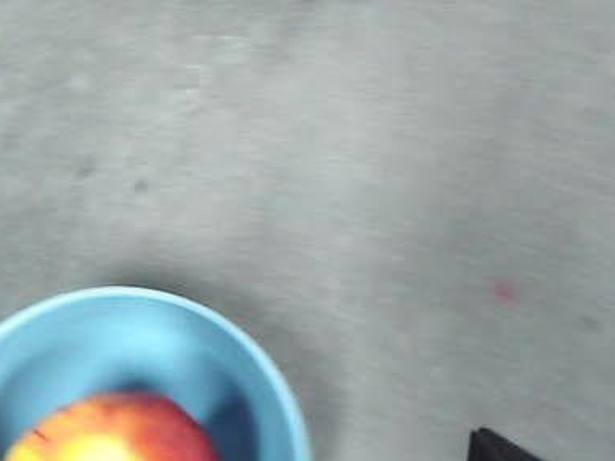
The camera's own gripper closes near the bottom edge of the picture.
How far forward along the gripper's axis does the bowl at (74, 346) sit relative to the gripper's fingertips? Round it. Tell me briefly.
5 inches from the fingertips.
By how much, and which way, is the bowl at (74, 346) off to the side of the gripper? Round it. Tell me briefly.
Something like 2 inches left.
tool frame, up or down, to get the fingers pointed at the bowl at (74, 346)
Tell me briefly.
The gripper should go down.
